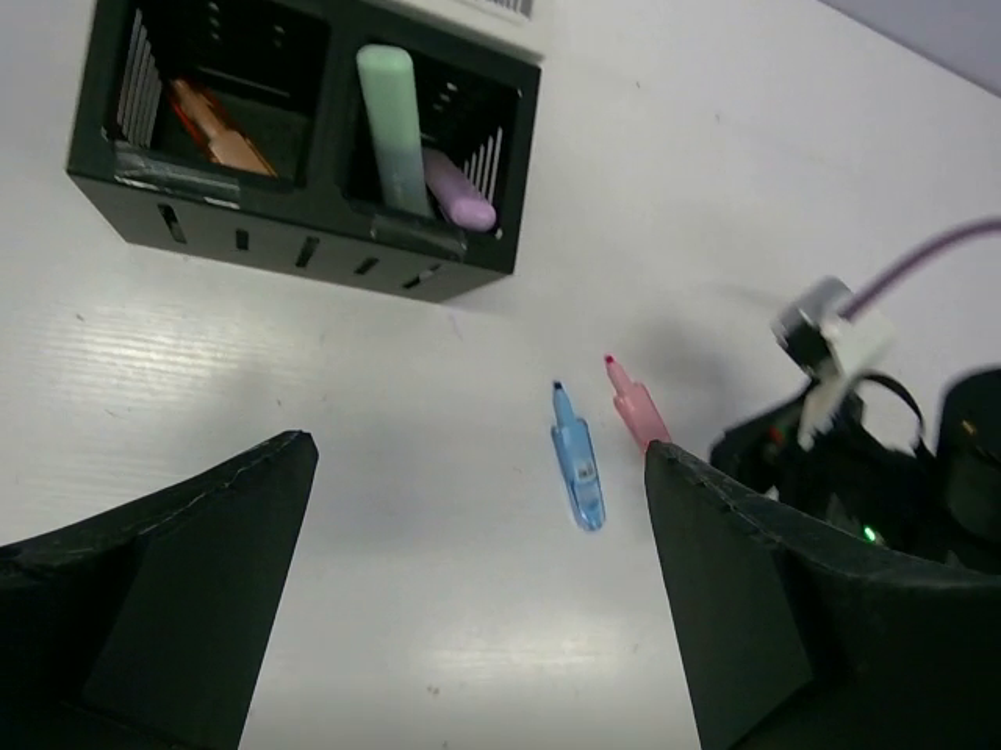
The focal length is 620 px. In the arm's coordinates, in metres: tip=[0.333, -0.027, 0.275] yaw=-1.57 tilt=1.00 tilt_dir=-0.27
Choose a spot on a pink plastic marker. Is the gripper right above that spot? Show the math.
Pink plastic marker: at (634, 405)
Where the gripper would land: (330, 430)
Error right in the image ~ 0.224 m
Error up in the image ~ 0.020 m
Image right, in the arm's axes = (cos(yaw), sin(yaw)) = (cos(-1.57), sin(-1.57)) = (0.001, -1.000)
Image up, in the arm's axes = (-sin(yaw), cos(yaw)) = (1.000, 0.001)
Move = error right * image right + error up * image up = 0.224 * (0.001, -1.000) + 0.020 * (1.000, 0.001) = (0.020, -0.224) m
New position = tip + move = (0.333, -0.027) + (0.020, -0.224) = (0.353, -0.251) m
Length of the move = sqrt(0.020**2 + (-0.224)**2) = 0.225 m
Lined up (within 0.02 m)? 0.225 >= 0.02, so no
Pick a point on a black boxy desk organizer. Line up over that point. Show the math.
Black boxy desk organizer: at (276, 58)
Where the gripper would land: (330, 430)
Error right in the image ~ -0.044 m
Error up in the image ~ 0.187 m
Image right, in the arm's axes = (cos(yaw), sin(yaw)) = (cos(-1.57), sin(-1.57)) = (0.001, -1.000)
Image up, in the arm's axes = (-sin(yaw), cos(yaw)) = (1.000, 0.001)
Move = error right * image right + error up * image up = -0.044 * (0.001, -1.000) + 0.187 * (1.000, 0.001) = (0.187, 0.044) m
New position = tip + move = (0.333, -0.027) + (0.187, 0.044) = (0.520, 0.017) m
Length of the move = sqrt(0.187**2 + 0.044**2) = 0.192 m
Lined up before moving (within 0.02 m)? 0.192 >= 0.02, so no
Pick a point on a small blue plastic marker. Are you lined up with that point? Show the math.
Small blue plastic marker: at (571, 436)
Where the gripper would land: (330, 430)
Error right in the image ~ 0.168 m
Error up in the image ~ -0.004 m
Image right, in the arm's axes = (cos(yaw), sin(yaw)) = (cos(-1.57), sin(-1.57)) = (0.001, -1.000)
Image up, in the arm's axes = (-sin(yaw), cos(yaw)) = (1.000, 0.001)
Move = error right * image right + error up * image up = 0.168 * (0.001, -1.000) + (-0.004) * (1.000, 0.001) = (-0.004, -0.168) m
New position = tip + move = (0.333, -0.027) + (-0.004, -0.168) = (0.329, -0.195) m
Length of the move = sqrt((-0.004)**2 + (-0.168)**2) = 0.168 m
Lined up (within 0.02 m)? 0.168 >= 0.02, so no
